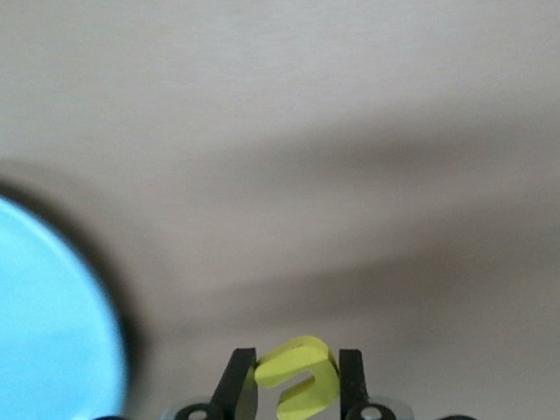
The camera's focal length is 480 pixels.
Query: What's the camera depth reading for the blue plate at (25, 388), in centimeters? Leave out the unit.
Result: 29.8
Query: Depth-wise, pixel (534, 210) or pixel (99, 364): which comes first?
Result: pixel (534, 210)
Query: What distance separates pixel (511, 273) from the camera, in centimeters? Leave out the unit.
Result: 24.2
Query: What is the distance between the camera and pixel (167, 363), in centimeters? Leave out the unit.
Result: 28.7
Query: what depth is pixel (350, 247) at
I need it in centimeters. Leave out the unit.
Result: 25.2
